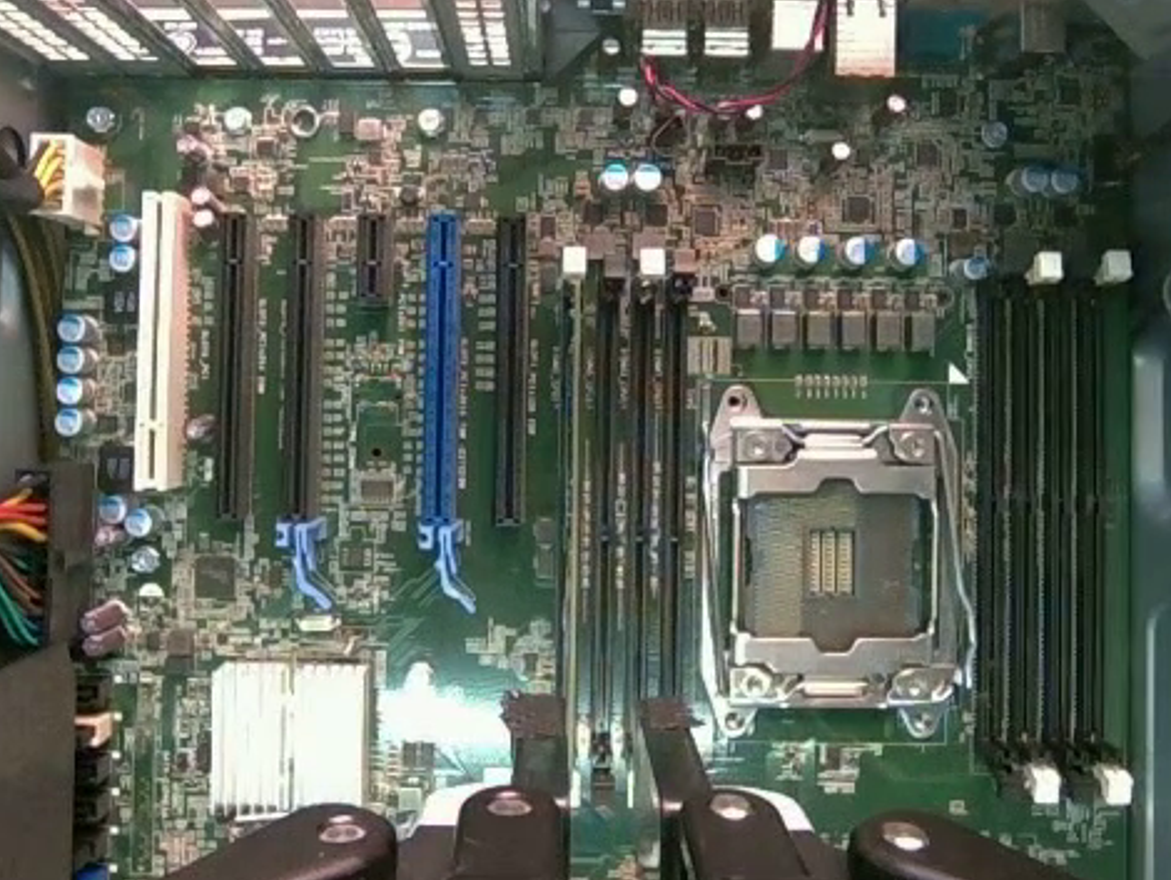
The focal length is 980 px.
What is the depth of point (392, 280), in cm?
29.4
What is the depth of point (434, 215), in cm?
28.6
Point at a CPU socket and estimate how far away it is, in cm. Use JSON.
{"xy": [835, 599], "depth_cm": 28.8}
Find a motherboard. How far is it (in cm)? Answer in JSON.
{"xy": [596, 400], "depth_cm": 29.2}
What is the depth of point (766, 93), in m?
0.296
